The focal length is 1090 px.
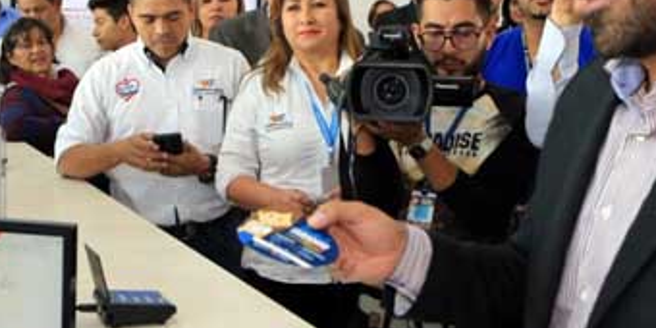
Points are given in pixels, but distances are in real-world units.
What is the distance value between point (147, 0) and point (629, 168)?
2.52m

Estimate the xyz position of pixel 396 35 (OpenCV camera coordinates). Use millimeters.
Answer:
(153, -290, 2469)

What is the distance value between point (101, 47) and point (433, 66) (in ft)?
9.75

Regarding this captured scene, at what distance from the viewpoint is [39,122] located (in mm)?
4604

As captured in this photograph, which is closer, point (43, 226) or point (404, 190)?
point (43, 226)

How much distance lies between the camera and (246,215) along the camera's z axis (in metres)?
3.48

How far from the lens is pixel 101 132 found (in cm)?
374

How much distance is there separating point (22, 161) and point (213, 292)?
6.61 ft

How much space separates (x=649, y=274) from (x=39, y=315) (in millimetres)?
1083

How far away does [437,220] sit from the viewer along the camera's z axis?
8.87 feet

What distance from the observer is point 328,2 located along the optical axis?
3.31 metres

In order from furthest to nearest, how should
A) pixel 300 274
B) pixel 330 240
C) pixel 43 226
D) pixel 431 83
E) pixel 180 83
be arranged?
pixel 180 83
pixel 300 274
pixel 431 83
pixel 43 226
pixel 330 240

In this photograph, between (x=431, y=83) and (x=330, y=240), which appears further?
(x=431, y=83)

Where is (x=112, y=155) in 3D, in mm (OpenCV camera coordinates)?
(-706, -28, 3541)

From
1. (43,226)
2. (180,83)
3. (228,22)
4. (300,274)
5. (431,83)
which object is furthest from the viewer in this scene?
(228,22)

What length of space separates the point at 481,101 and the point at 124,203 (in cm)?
147

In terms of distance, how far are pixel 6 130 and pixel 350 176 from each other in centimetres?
237

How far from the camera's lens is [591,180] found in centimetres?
154

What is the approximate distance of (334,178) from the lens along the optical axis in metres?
3.19

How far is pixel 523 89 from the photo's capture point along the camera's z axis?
3178 mm

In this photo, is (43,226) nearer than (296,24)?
Yes

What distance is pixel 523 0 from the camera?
148 inches

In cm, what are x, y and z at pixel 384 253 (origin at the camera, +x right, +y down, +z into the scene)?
(8, 13, 159)
